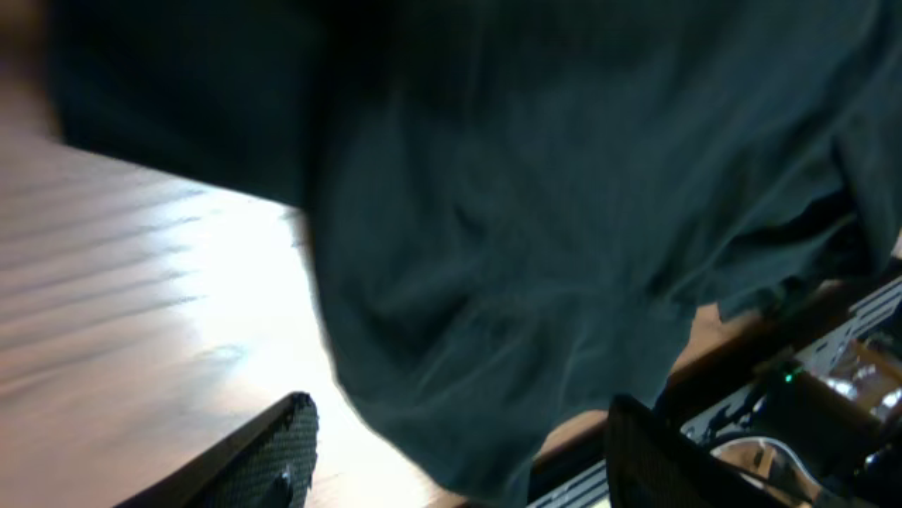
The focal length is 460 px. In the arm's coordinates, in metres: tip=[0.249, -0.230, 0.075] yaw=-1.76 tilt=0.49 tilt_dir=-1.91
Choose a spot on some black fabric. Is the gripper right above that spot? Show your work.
Black fabric: pixel (565, 212)
Spot straight below the gripper: (343, 251)
Error right in the image ≈ 0.087 m
Error up in the image ≈ 0.000 m
Image right, in the arm's axes = (cos(yaw), sin(yaw)) = (cos(-1.76), sin(-1.76)) = (-0.188, -0.982)
Image up, in the arm's axes = (-sin(yaw), cos(yaw)) = (0.982, -0.188)
Move = error right × image right + error up × image up = 0.087 × (-0.188, -0.982) + 0.000 × (0.982, -0.188) = (-0.016, -0.085) m
New position = tip + move = (0.249, -0.230) + (-0.016, -0.085) = (0.233, -0.315) m
Length of the move = √((-0.016)² + (-0.085)²) = 0.086 m
Lined up (within 0.02 m)? 0.086 ≥ 0.02, so no
